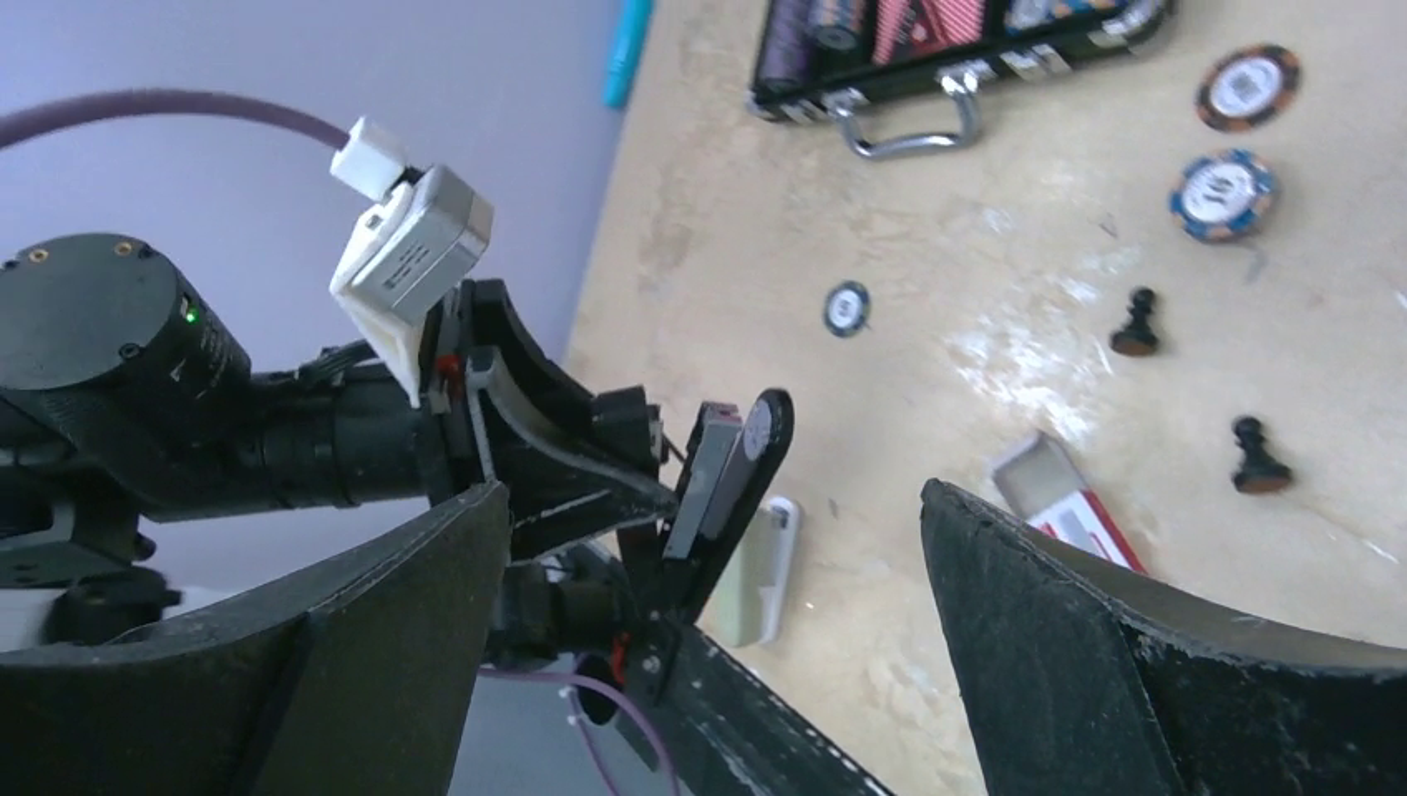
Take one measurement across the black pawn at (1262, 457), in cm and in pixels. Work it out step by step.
True size ≈ 3.1 cm
Endpoints: (1262, 423), (1262, 493)
Apparent size = 493 − 423 = 70 px
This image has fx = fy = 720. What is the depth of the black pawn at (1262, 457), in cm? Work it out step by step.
Depth = focal length × true size / apparent size = 720 × 3.1 / 70 = 31.9 cm
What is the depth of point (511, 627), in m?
0.563
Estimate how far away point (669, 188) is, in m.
0.705
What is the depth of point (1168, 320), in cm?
34.7
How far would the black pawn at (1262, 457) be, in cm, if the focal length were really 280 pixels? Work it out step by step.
Depth = focal length × true size / apparent size = 280 × 3.1 / 70 = 12.4 cm
